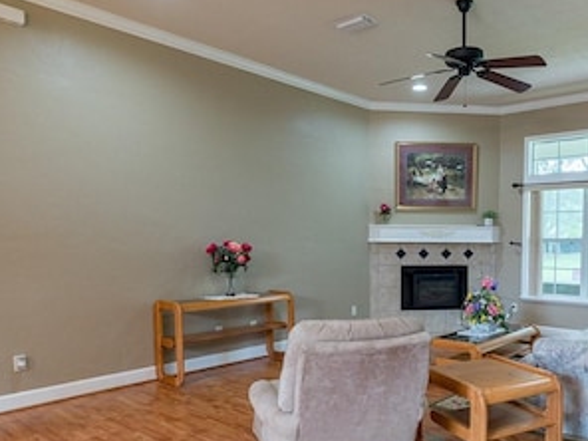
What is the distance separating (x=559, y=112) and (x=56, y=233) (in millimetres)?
5614

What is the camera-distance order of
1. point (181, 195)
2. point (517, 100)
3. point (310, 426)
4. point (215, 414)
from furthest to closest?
point (517, 100) > point (181, 195) > point (215, 414) > point (310, 426)

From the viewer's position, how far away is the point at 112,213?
4773 mm

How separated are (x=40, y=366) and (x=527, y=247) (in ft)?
17.8

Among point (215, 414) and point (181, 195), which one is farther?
point (181, 195)

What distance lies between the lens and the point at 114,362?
466 cm

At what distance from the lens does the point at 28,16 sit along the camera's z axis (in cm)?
449

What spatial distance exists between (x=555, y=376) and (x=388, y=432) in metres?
1.16

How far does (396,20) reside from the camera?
4.30 m

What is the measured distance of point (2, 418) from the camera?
13.2 feet

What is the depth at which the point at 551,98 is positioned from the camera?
5.91m

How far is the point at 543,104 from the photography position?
6008 mm

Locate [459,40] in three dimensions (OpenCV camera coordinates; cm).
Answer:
(161, -169, 463)

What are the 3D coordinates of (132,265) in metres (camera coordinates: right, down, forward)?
(-1.35, 0.44, 4.84)

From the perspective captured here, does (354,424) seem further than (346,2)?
No

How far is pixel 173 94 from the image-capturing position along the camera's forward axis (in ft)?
17.0

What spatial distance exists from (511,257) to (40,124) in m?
5.28

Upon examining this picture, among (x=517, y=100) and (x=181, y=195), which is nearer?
(x=181, y=195)

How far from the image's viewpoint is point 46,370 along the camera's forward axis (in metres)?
4.35

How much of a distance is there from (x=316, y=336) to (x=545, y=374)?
4.79ft

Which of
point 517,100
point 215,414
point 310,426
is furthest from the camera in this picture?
point 517,100

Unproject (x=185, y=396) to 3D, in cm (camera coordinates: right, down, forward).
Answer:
(-85, 150, 430)

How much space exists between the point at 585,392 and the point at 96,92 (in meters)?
4.49
